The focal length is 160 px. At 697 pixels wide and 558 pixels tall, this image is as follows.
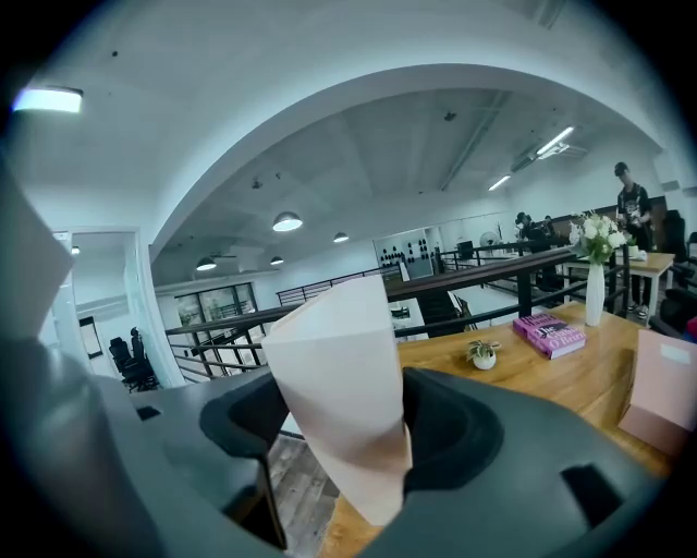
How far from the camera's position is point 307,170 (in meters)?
3.078

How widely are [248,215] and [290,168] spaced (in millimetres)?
1932

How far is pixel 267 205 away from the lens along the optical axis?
12.562ft

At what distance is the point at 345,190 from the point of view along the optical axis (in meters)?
4.387

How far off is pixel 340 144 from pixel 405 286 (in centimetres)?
326.7

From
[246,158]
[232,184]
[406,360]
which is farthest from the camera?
[232,184]

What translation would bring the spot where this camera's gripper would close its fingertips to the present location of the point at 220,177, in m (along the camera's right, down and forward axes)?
(-1.016, -0.932, 0.878)

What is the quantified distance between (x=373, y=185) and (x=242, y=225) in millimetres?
4099

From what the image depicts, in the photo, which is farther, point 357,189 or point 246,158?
point 357,189

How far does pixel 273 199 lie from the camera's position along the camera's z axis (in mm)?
3708

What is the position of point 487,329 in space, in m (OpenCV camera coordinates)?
(0.549, 0.171, 0.520)

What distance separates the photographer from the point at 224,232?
426.3 cm

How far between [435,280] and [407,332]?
276 mm

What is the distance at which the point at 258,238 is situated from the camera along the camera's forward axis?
18.665 ft

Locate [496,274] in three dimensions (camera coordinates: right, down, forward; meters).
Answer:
(0.654, -0.053, 0.578)

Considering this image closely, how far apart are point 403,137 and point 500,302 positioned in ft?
12.213

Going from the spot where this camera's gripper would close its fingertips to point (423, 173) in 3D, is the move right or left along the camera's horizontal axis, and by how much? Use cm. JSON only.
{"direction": "right", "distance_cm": 226.6}

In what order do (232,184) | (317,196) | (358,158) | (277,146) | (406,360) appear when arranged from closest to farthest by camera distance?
(406,360) < (277,146) < (232,184) < (358,158) < (317,196)

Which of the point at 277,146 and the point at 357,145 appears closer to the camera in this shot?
the point at 277,146

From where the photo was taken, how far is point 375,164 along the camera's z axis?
3398 millimetres

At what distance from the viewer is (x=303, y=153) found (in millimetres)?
2515

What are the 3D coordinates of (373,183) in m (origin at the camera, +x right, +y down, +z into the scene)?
(0.751, -3.018, 4.354)

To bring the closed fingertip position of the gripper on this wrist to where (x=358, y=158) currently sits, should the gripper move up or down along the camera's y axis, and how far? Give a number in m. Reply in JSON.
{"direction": "up", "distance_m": 2.876}

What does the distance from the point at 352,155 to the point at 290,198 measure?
1967 mm

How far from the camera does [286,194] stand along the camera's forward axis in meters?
3.715

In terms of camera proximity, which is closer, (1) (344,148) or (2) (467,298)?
(1) (344,148)

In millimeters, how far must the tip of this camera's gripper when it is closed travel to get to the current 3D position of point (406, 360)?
502
